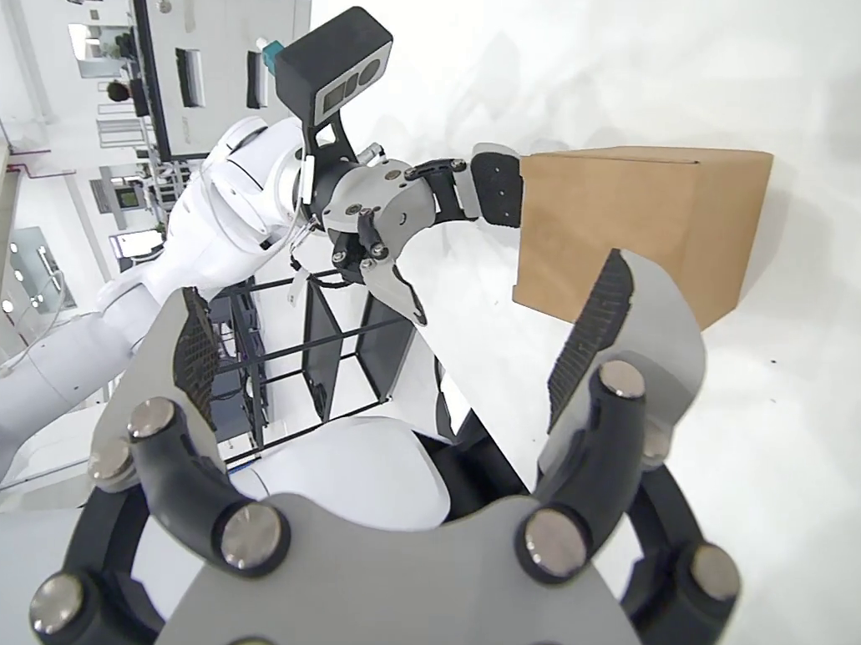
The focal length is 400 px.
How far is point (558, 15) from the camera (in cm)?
25.5
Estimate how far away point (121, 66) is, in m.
4.859
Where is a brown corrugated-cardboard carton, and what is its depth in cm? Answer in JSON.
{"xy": [682, 208], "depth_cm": 14.3}
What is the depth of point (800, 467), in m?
0.182
